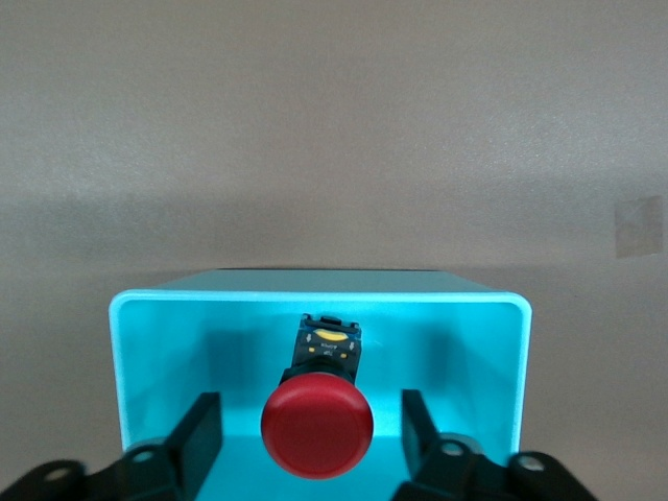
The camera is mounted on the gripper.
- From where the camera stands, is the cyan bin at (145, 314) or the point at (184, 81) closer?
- The cyan bin at (145, 314).
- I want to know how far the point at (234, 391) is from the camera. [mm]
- 213 mm.
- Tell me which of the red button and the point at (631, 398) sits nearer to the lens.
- The red button.
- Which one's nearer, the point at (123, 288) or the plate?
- No plate in view, so I can't say.
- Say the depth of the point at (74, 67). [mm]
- 186 mm.
